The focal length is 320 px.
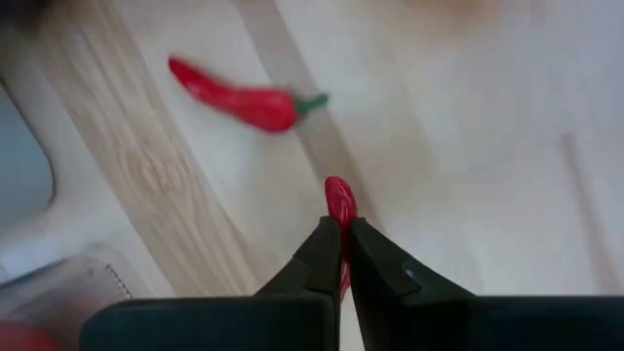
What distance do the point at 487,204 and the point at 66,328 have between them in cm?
20.0

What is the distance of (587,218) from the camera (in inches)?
4.38

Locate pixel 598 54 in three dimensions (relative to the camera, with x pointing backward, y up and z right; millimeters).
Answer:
(-99, 39, 89)

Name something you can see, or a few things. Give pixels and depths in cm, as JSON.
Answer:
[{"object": "small red chili", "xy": [340, 203], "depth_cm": 11.9}]

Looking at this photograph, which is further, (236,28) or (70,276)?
(70,276)

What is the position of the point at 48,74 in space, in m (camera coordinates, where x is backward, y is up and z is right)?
(-0.134, 0.045, -0.114)

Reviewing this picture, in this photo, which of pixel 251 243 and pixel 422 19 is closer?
pixel 422 19

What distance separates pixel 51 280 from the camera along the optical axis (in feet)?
0.514

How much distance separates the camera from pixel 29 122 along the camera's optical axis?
141mm

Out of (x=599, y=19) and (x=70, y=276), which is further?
(x=70, y=276)

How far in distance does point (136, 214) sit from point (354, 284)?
0.108 metres

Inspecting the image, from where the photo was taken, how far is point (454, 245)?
12.2 cm

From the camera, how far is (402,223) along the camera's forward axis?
12.4 centimetres

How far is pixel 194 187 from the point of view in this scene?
0.444ft

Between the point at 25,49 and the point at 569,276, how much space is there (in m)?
0.237

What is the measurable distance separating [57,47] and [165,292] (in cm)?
11.8

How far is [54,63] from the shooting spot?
13.2 centimetres

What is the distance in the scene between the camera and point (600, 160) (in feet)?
0.348
